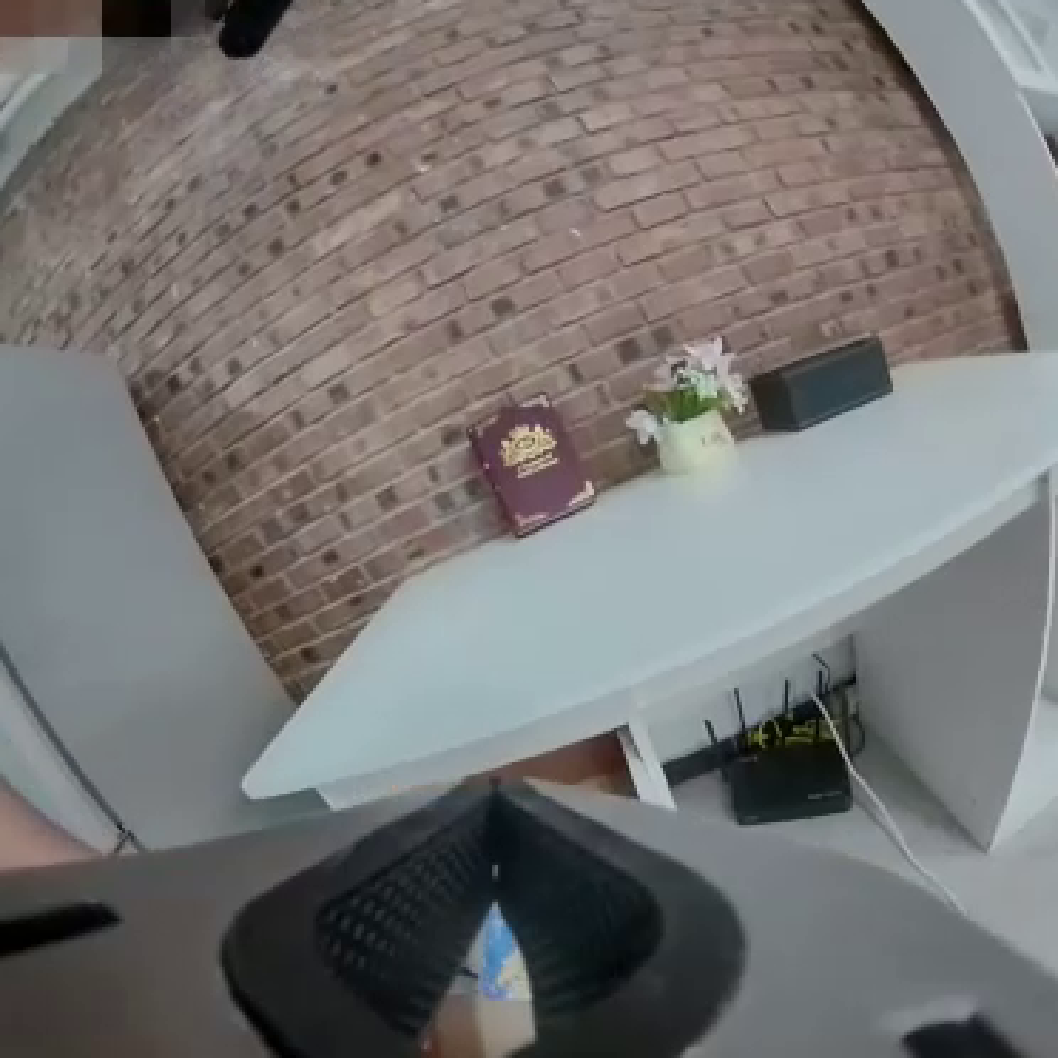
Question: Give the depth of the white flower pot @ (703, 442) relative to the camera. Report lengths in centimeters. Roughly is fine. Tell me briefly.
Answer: Around 63 cm.

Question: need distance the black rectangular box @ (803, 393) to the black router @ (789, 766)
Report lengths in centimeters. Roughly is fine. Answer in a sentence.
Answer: The distance is about 78 cm.

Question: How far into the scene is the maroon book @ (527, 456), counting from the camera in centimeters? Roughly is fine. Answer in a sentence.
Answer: I'd estimate 74 cm.

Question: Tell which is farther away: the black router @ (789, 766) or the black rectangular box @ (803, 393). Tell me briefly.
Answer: The black router.

